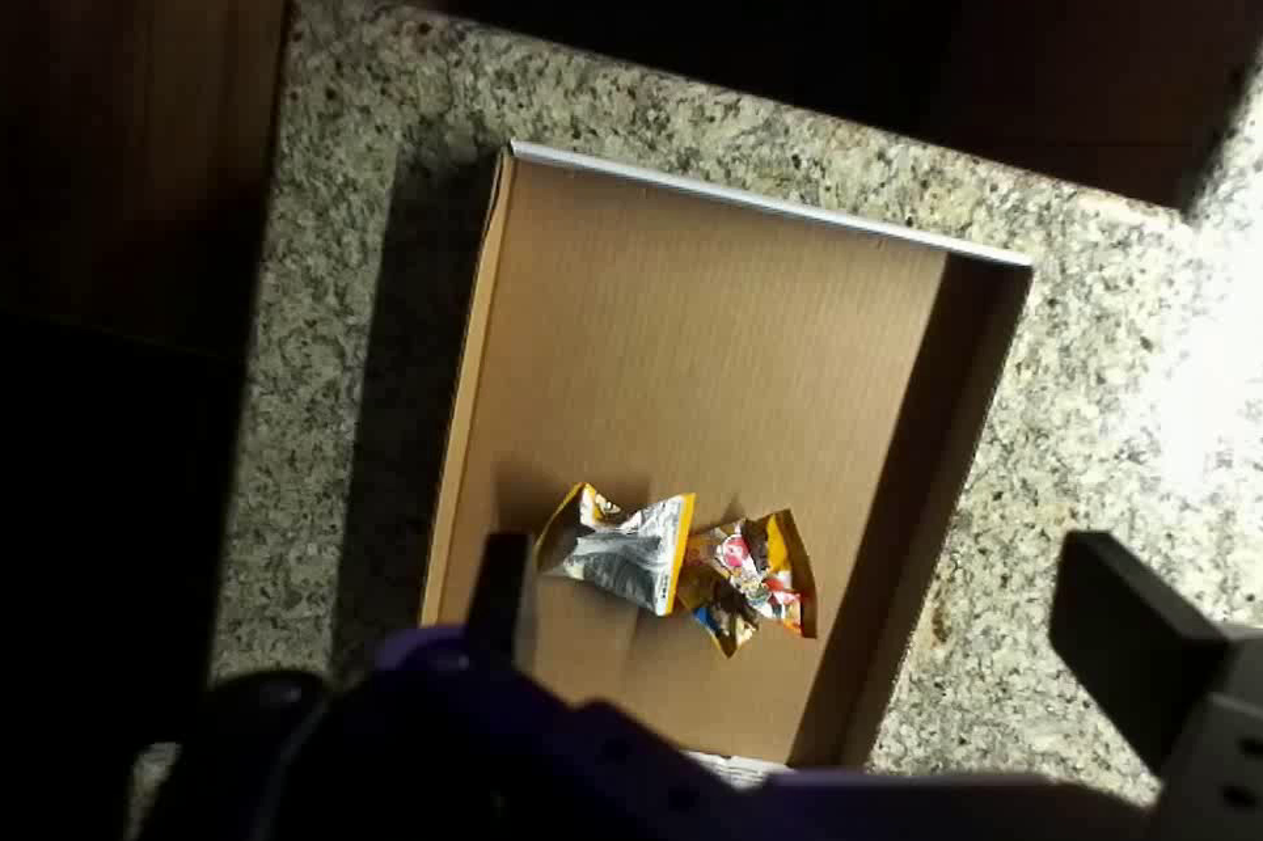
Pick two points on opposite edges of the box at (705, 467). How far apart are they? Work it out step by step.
Actual size ≈ 34.1 cm
Edges: (453, 410), (946, 522)
Apparent size = sqrt((946 - 453)^2 + (522 - 410)^2) = 506 px
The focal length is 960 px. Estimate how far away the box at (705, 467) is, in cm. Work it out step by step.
Depth = focal length * actual size / apparent size = 960 * 34.1 / 506 = 64.7 cm
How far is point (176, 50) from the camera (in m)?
1.491
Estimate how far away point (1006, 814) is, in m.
0.093
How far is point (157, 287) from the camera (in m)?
1.584
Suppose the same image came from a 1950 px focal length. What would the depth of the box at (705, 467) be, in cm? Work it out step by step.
Depth = focal length * actual size / apparent size = 1950 * 34.1 / 506 = 131.4 cm
